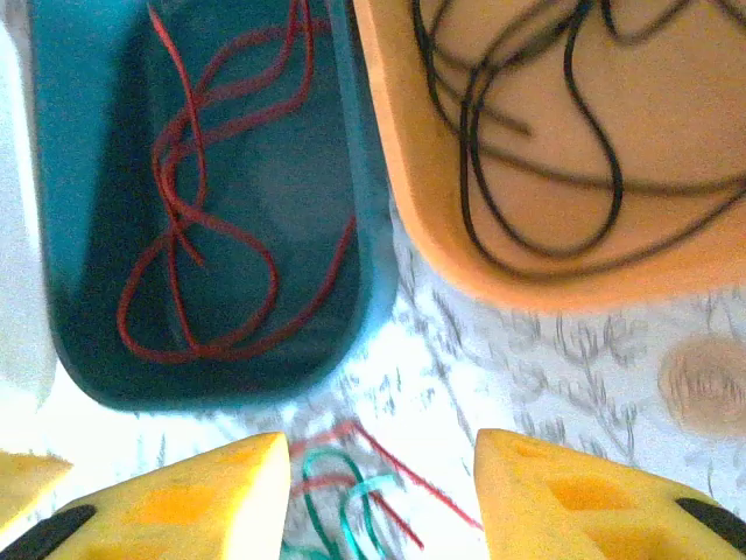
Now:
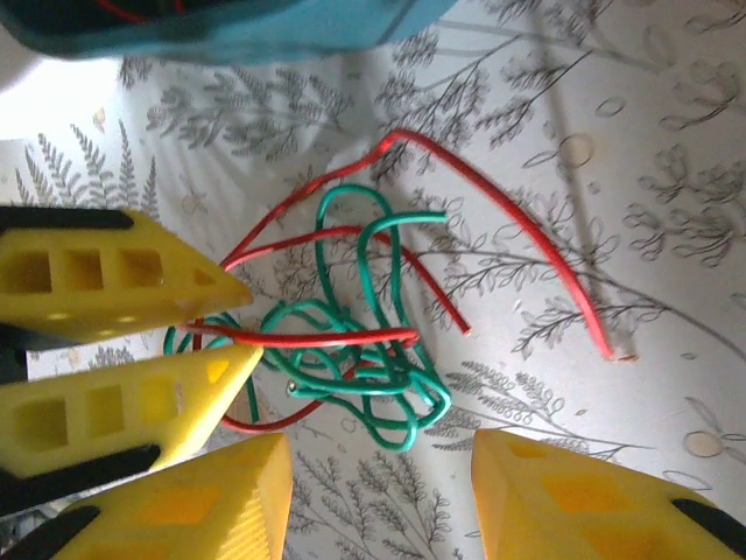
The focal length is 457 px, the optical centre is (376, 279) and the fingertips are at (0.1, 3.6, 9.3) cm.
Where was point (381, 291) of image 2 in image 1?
[359, 524]
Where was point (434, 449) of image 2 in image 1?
out of view
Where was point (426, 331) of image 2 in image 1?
[395, 551]
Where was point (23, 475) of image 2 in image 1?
out of view
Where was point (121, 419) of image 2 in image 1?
out of view
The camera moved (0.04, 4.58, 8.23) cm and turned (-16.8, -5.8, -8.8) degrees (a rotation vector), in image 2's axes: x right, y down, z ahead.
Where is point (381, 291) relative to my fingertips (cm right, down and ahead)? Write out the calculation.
Match in image 1: (359, 524)
Lens distortion: small
Corrected for the turn = (359, 524) rotated by (16.8, 5.8, 8.8) degrees = (381, 370)
Shift in y = 370 − 291 = 79 px
Pixels from centre = 370 − 279 = 91 px
Depth = (focal length × move down − pixels from centre × move ahead) ÷ shift = (457 × 4.58 − 91 × 8.23) ÷ 79 = (2093.06 − 748.93) ÷ 79 = 1344.13 ÷ 79 = 17.0 cm
Right of the camera = (x − centre x) × depth ÷ focal length = (381 − 376) × 17.0 ÷ 457 = 0.2 cm
Down from the camera = (y − centre y) × depth ÷ focal length = (291 − 279) × 17.0 ÷ 457 = 0.4 cm
From the fingertips = (right, down, depth) − fingertips = (0.2, 0.4, 17.0) − (0.1, 3.6, 9.3) = (0.1, -3.2, 7.7) cm
Between the fingers? no
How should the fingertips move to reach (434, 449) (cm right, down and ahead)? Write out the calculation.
Match in image 1: out of view, so can't triangulate
Estimated depth ≈ 16.6 cm
Right of the camera = (x − centre x) × depth ÷ focal length = (434 − 376) × 16.6 ÷ 457 = 2.1 cm
Down from the camera = (y − centre y) × depth ÷ focal length = (449 − 279) × 16.6 ÷ 457 = 6.2 cm
From the fingertips = (right, down, depth) − fingertips = (2.1, 6.2, 16.6) − (0.1, 3.6, 9.3) = (2.0, 2.6, 7.3) cm
Between the fingers? no
